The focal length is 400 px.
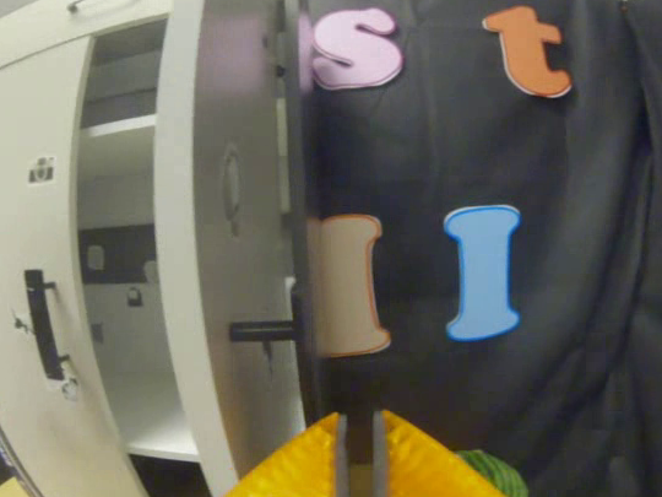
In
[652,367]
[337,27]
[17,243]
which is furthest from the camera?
[337,27]

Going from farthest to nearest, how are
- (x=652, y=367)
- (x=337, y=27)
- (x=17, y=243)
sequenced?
(x=337, y=27) → (x=652, y=367) → (x=17, y=243)

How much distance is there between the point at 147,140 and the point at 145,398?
17.37 inches

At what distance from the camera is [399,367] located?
768mm

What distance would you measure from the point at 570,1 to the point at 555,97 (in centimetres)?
37.1

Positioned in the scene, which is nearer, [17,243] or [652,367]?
[17,243]

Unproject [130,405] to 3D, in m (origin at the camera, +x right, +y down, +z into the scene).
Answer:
(-0.317, 0.275, 0.515)

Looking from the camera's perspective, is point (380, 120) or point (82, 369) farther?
point (380, 120)

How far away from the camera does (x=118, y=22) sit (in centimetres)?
37.8

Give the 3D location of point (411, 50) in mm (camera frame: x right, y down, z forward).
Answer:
(166, -483, 739)

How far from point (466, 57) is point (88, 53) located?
28.06 inches

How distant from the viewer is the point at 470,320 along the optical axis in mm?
744

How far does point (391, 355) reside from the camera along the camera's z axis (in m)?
0.768

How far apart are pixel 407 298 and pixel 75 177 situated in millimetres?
620

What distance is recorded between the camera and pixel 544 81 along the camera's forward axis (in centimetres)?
68.6

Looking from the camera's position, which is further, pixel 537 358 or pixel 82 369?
pixel 537 358

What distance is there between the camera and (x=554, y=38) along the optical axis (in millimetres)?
676

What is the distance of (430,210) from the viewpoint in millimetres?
743

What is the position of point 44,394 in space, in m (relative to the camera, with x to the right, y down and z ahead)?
(-0.378, 0.212, 0.380)

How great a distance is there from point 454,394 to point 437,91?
0.726 m

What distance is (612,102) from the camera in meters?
0.643

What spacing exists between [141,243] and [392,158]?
1.666 feet

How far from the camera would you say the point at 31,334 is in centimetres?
37.4
